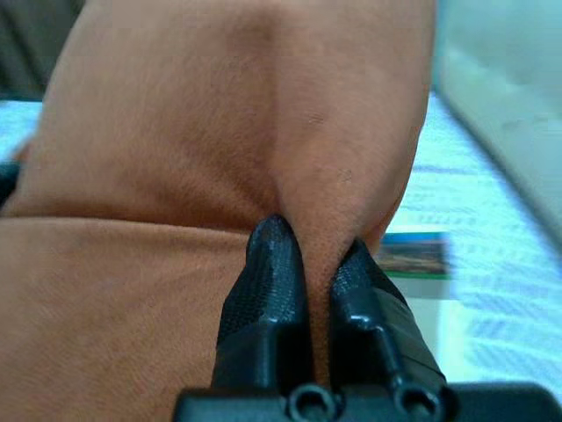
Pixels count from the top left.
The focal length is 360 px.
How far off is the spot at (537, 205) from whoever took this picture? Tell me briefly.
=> Approximately 57.1 cm.
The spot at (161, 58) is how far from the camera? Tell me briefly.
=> Roughly 10.8 cm.
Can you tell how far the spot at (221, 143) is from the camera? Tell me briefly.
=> The camera is 10.4 cm from the spot at (221, 143).
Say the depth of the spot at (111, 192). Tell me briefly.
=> It's about 11.3 cm away.
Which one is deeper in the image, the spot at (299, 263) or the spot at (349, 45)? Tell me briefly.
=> That would be the spot at (349, 45).
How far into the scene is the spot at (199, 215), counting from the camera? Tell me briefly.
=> Close to 10.8 cm.
